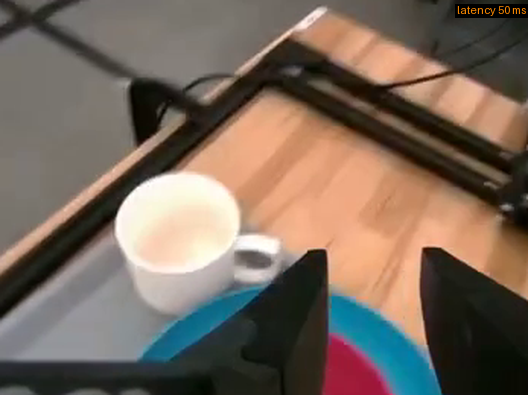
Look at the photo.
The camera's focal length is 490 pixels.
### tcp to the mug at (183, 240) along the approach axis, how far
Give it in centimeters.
21.6 cm.

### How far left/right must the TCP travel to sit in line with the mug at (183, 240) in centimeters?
Left: 11.8 cm.

